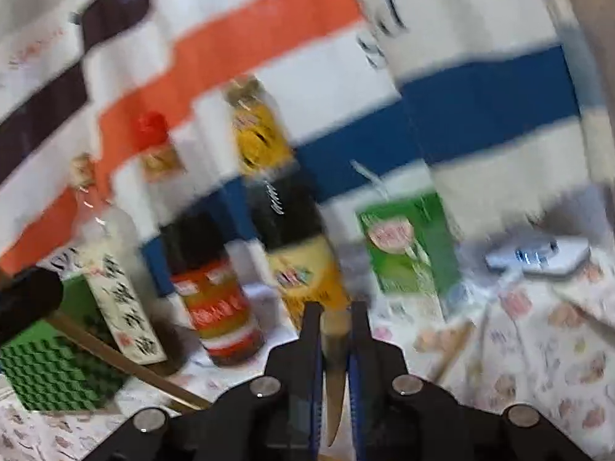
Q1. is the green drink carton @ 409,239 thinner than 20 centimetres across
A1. yes

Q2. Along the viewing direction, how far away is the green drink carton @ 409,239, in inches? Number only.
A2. 11.8

